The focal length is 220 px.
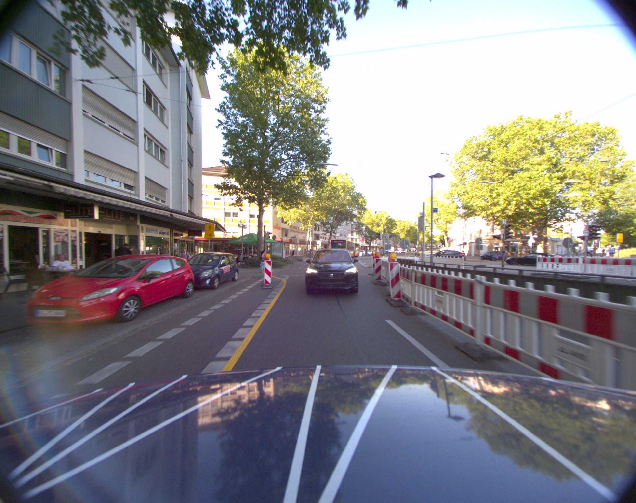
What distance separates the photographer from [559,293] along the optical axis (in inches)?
172

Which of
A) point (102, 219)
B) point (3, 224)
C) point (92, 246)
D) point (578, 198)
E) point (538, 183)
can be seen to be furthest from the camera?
point (578, 198)

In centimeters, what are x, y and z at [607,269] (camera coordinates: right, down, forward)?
(1451, 75, 1124)

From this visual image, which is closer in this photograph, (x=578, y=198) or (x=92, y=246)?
(x=92, y=246)

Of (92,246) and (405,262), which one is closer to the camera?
(405,262)

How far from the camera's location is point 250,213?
39.9 m

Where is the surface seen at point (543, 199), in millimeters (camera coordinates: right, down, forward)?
(28751, -7027, 28603)

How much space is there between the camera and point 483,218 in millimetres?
41129

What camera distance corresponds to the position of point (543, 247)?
146 ft

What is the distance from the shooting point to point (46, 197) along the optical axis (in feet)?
25.0

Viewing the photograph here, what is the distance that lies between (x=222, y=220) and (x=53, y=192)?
3313cm

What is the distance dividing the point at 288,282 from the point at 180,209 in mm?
10819

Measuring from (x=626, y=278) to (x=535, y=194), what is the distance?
2618cm

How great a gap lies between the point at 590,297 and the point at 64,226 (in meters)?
15.8

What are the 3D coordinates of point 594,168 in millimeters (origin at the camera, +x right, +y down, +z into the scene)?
(37736, -11698, 30577)

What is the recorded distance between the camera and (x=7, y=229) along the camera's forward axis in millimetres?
7252

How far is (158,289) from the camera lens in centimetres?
597

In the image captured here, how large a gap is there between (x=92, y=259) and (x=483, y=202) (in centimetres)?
4278

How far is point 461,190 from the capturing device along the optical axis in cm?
3806

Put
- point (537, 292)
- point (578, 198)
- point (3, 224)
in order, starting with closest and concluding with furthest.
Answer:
1. point (537, 292)
2. point (3, 224)
3. point (578, 198)

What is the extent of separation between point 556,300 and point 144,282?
29.6 ft

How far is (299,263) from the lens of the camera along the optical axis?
25005mm
